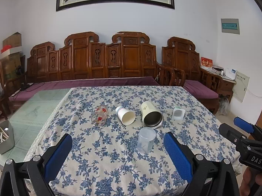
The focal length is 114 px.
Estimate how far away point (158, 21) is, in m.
1.290
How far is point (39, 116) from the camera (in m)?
0.558
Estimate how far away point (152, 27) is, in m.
1.335
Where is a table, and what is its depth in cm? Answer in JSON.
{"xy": [118, 188], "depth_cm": 25.4}
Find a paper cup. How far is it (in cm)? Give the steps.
Pixel: (125, 114)
Edge pixels: (115, 112), (134, 120)
Apparent span = √((134 - 115)² + (120 - 112)²) = 21 px
Real span ≈ 9.4 cm
Distance from the camera = focal length · real span / apparent span = 114 · 9.4 / 21 = 51.0 cm
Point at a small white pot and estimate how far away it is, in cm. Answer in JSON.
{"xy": [177, 112], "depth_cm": 51.3}
